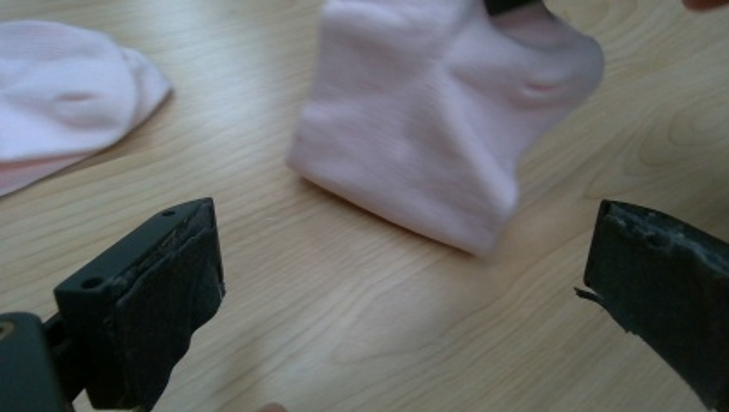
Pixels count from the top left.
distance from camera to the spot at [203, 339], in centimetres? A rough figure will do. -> 11 cm
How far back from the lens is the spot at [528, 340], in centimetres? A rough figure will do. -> 12 cm
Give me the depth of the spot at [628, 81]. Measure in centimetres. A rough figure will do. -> 23 cm
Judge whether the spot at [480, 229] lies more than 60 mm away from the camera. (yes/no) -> yes
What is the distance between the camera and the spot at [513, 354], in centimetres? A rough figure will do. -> 12 cm
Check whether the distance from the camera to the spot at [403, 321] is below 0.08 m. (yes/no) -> no
